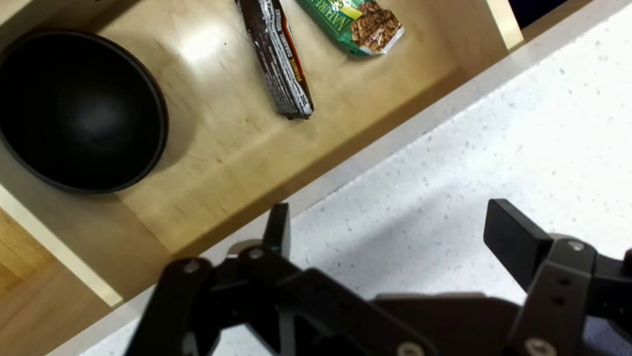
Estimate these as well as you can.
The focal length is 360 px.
Range to the green-wrapped bar located at (345, 24) (meters)?
=> It's roughly 0.296 metres from the lens.
Distance of the black bowl located at (81, 119) from the lens (meters)?
=> Somewhere near 0.314 metres.
Distance from camera to the open wooden drawer located at (221, 169): does it exceed 0.2 metres? Write 1 for yes and 0 for no.
=> 1
Range to the dark brown bar located at (279, 58) (meters)?
=> Its depth is about 0.295 metres.
